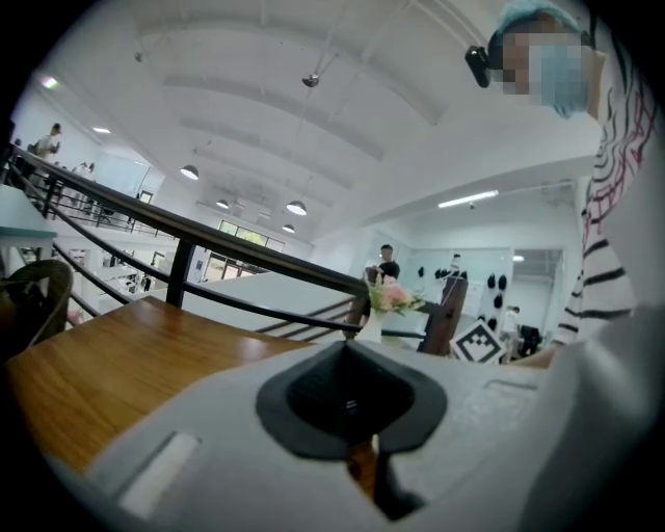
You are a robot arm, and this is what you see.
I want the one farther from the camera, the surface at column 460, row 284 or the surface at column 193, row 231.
the surface at column 460, row 284

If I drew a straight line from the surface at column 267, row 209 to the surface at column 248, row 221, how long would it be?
0.91 meters

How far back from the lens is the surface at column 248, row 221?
5.54 meters

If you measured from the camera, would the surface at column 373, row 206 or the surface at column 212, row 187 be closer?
the surface at column 373, row 206

